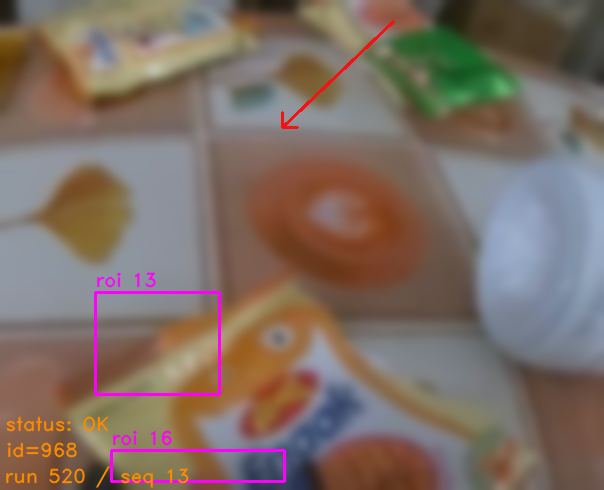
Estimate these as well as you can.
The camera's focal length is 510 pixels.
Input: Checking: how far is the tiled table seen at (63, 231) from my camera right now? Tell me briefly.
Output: 17.6 centimetres or so.
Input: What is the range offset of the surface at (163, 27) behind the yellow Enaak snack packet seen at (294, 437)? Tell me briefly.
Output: 13.0 centimetres more distance.
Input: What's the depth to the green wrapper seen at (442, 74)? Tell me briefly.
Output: It's 24.7 centimetres away.
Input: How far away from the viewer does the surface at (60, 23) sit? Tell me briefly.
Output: Close to 26.3 centimetres.
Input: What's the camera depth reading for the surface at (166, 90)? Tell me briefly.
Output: The depth is 24.6 centimetres.
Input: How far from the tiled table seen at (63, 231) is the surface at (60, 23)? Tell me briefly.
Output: roughly 16.6 centimetres
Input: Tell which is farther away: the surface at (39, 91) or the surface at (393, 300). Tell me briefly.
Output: I think the surface at (39, 91).
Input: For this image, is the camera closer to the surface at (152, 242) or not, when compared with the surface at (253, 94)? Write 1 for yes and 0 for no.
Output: 1
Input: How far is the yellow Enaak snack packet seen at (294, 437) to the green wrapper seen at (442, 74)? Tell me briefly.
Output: It comes to 20.0 centimetres.
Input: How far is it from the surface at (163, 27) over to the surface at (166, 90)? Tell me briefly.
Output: Roughly 4.2 centimetres.
